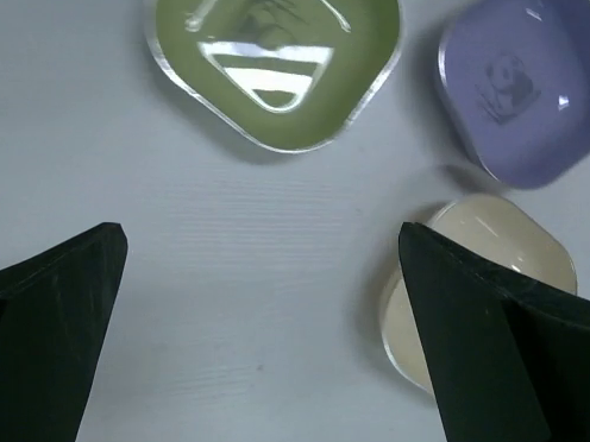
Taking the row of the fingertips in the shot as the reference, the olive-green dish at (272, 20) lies above it.
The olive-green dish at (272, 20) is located 8.0 in from the end effector's fingertips.
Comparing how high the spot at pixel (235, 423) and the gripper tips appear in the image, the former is lower.
